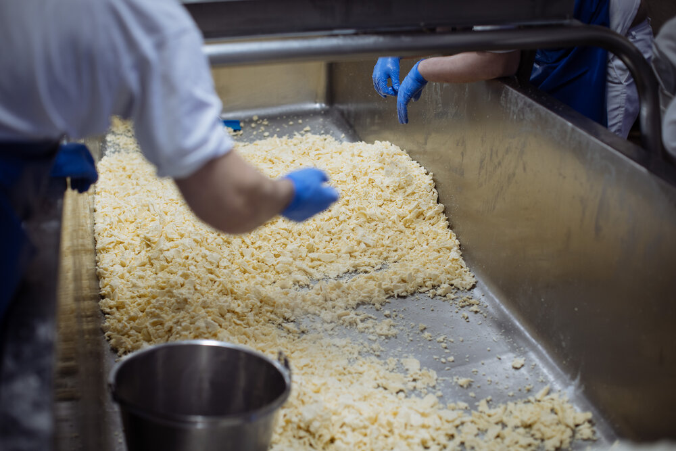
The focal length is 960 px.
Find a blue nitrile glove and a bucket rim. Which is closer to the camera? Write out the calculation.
Blue nitrile glove: at (409, 92), depth ≈ 246.7 cm
Bucket rim: at (204, 418), depth ≈ 155.2 cm
Comparison: 155.2 < 246.7
Answer: bucket rim
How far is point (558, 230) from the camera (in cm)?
205.1
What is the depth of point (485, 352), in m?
2.145
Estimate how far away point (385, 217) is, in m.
2.543
